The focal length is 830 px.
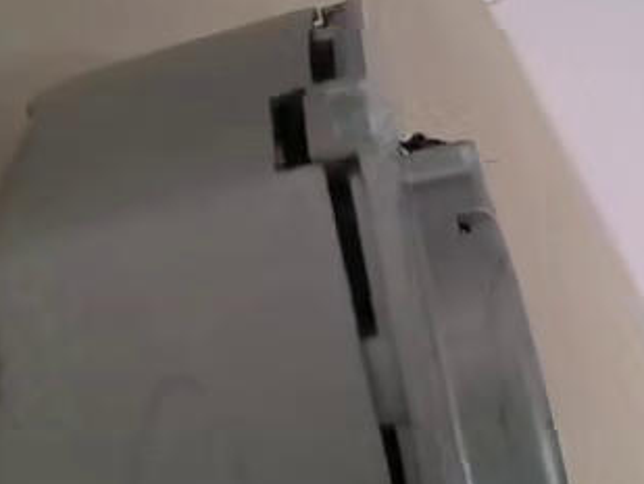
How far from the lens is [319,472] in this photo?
0.196ft

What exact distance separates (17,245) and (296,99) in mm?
27

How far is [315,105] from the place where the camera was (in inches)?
2.82

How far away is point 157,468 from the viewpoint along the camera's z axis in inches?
2.41

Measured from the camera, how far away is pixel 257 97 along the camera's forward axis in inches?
3.08

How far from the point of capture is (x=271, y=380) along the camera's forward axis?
62mm

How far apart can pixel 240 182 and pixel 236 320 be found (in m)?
0.011

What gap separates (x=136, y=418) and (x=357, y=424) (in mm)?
17

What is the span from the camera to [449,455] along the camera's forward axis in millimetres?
62

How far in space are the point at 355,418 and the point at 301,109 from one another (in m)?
0.028

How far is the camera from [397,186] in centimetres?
6.8

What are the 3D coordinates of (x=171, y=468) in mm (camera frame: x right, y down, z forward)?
(-11, 17, 61)

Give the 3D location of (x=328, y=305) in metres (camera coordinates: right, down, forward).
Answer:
(0.001, 0.005, 0.063)

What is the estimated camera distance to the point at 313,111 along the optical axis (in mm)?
71

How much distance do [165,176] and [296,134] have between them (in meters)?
0.012

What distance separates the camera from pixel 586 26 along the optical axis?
47.7cm

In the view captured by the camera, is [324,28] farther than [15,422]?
Yes

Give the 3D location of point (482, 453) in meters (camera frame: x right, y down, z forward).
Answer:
(0.014, 0.019, 0.072)

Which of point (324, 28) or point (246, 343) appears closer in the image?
point (246, 343)

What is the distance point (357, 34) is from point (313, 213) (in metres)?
0.026
